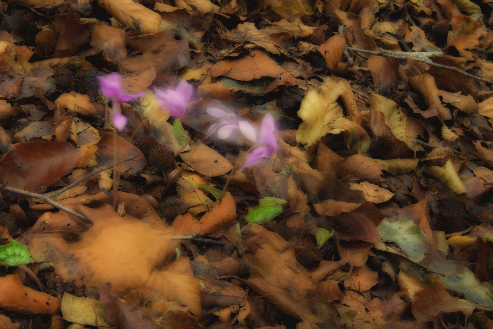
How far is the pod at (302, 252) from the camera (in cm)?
81.6
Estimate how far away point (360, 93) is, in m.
1.007
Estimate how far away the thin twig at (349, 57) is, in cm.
106.4
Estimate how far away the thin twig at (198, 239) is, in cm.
82.1
